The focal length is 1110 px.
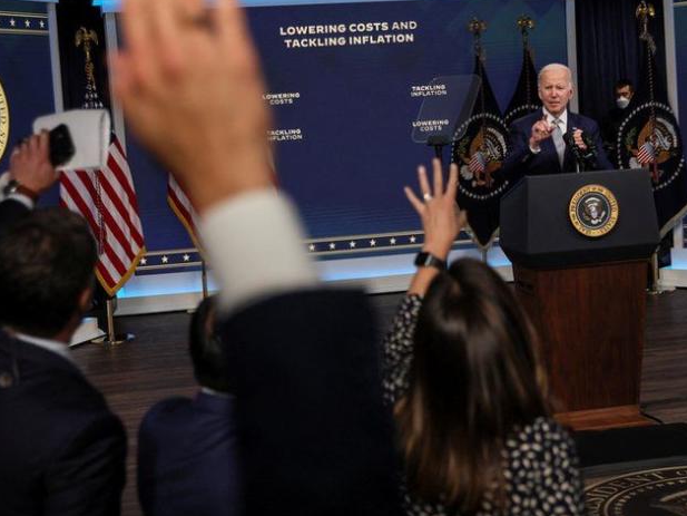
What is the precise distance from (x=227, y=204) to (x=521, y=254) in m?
4.12

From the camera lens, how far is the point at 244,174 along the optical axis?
1.78 feet

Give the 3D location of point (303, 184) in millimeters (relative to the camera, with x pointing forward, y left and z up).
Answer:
(9124, 330, 606)

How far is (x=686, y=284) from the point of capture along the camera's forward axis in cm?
887

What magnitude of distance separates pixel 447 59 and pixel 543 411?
784 centimetres

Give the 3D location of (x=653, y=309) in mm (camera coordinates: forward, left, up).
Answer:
(7907, -2227, -369)

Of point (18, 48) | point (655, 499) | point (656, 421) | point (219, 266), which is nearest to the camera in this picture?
point (219, 266)

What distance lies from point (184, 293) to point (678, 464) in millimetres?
5440

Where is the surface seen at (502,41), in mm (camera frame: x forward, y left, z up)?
(9191, -1329, 1804)

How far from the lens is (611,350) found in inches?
186

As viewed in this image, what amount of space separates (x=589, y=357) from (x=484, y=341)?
3.31 m

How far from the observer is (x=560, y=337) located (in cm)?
463

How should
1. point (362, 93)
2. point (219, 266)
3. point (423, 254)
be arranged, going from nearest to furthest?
point (219, 266), point (423, 254), point (362, 93)

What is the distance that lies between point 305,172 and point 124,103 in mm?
8608

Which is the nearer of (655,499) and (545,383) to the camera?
(545,383)

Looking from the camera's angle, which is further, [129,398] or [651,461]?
[129,398]

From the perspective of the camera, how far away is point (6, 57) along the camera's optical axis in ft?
24.9

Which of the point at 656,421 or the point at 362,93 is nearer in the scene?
the point at 656,421

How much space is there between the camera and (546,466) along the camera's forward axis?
4.97 feet

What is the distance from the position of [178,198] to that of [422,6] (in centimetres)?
261

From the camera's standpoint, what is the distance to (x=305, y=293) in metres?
0.54

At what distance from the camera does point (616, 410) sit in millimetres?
4805

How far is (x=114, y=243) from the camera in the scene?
25.5ft
